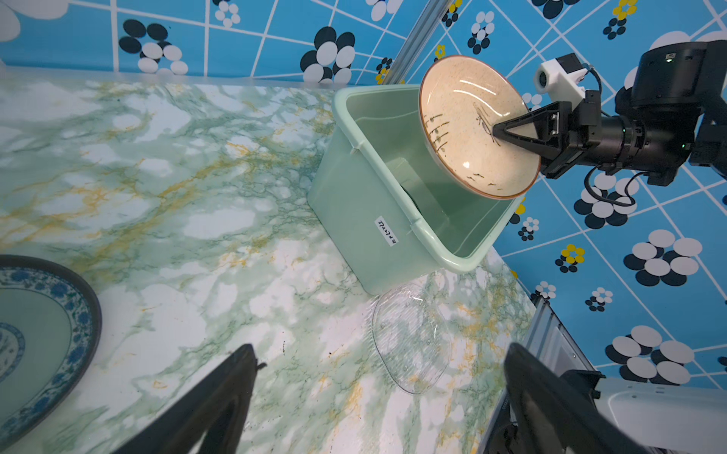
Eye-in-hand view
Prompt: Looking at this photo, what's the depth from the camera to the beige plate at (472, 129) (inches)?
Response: 12.7 inches

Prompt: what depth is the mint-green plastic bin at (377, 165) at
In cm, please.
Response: 28.0 centimeters

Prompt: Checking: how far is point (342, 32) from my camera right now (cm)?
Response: 57.7 centimeters

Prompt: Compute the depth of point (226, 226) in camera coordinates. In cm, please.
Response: 34.8 centimeters

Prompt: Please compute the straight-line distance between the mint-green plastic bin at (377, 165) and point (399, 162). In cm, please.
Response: 36.3 centimeters

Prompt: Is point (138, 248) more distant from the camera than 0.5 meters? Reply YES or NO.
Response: NO

